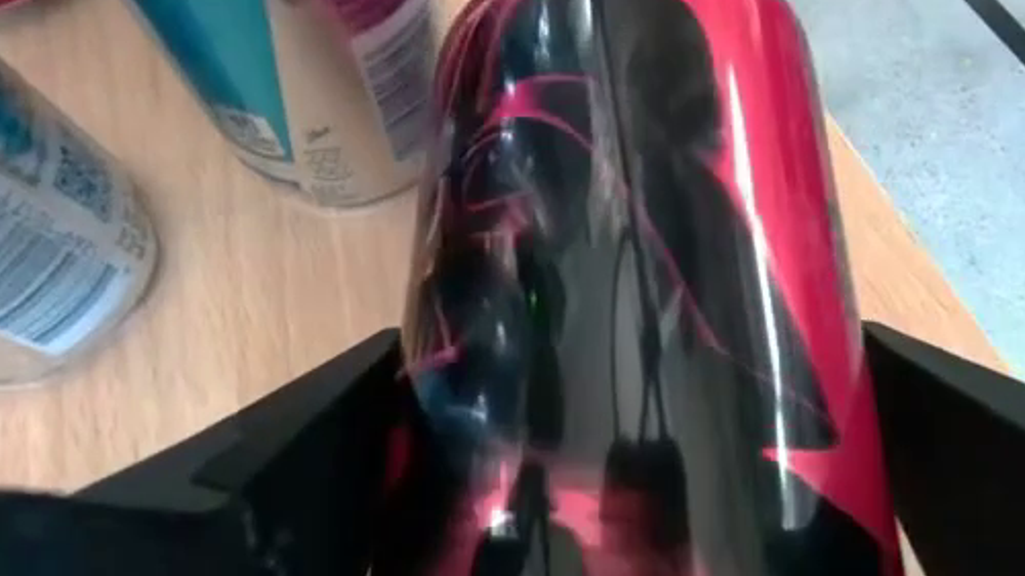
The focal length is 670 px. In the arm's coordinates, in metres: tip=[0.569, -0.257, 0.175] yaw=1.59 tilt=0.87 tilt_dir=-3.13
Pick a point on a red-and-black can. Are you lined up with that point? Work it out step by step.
Red-and-black can: pixel (626, 277)
Going straight down, the gripper lands at: (632, 369)
Gap right in the picture ≈ -0.004 m
Gap up in the picture ≈ -0.002 m
Picture right, in the arm's axes = (cos(yaw), sin(yaw)) = (cos(1.59), sin(1.59)) = (-0.019, 1.000)
Picture up, in the arm's axes = (-sin(yaw), cos(yaw)) = (-1.000, -0.019)
Move = gap right × picture right + gap up × picture up = -0.004 × (-0.019, 1.000) + (-0.002) × (-1.000, -0.019) = (0.002, -0.004) m
New position = tip + move = (0.569, -0.257) + (0.002, -0.004) = (0.571, -0.261) m
Length of the move = √(0.002² + (-0.004)²) = 0.004 m
Lined up (within 0.02 m)? 0.004 < 0.02, so yes
